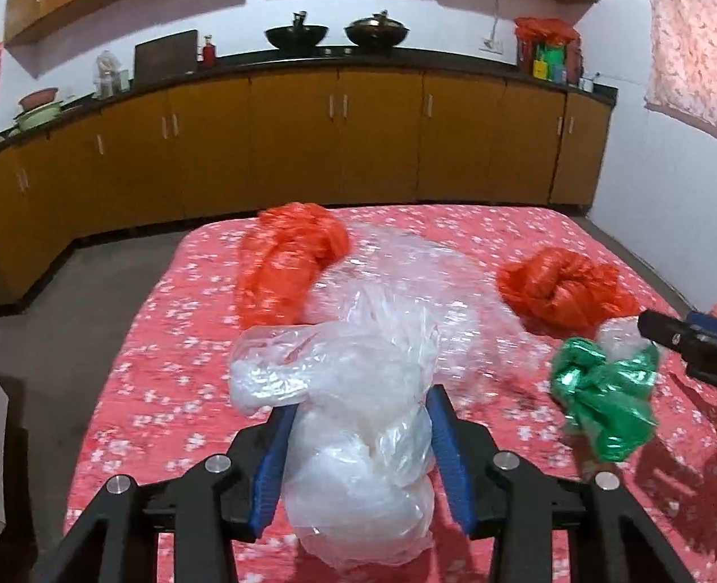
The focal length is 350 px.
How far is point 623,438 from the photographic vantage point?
13.0 cm

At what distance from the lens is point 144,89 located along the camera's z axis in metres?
1.140

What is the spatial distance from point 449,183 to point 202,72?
126.9 centimetres

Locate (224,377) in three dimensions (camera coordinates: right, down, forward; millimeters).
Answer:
(-88, 55, 212)

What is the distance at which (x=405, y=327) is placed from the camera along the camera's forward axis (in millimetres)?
131

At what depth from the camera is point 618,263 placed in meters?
0.343

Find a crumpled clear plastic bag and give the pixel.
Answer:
[361,450]

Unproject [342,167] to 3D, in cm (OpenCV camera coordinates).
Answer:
(-7.2, -56.5, 152.2)

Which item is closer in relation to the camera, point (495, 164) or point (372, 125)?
point (372, 125)

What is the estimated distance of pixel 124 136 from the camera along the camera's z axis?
123.4cm

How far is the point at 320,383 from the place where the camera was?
106mm

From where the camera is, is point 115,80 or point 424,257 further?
point 115,80

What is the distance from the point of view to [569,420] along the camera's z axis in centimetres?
17.0

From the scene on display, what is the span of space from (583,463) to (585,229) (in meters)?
1.948

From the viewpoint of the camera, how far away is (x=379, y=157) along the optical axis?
1510 mm

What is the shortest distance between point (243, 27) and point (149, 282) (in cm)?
146.0

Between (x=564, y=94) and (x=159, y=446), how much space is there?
2.011 metres

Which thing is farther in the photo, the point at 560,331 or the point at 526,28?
the point at 526,28
